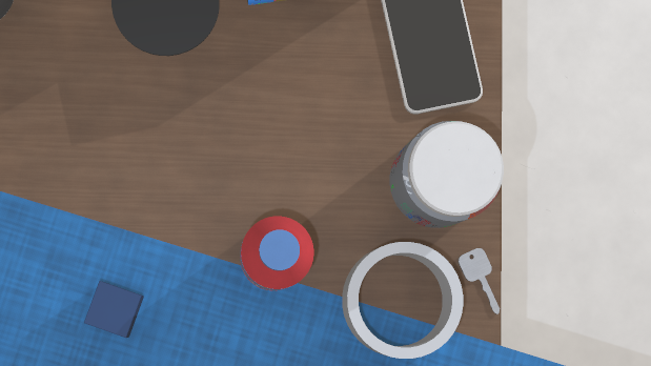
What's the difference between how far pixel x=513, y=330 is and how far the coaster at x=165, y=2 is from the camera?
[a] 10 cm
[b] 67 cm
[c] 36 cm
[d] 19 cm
[b]
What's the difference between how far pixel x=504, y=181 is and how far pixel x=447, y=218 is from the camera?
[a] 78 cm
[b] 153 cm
[a]
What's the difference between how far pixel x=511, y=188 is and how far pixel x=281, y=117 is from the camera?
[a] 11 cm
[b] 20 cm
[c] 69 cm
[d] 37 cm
[c]
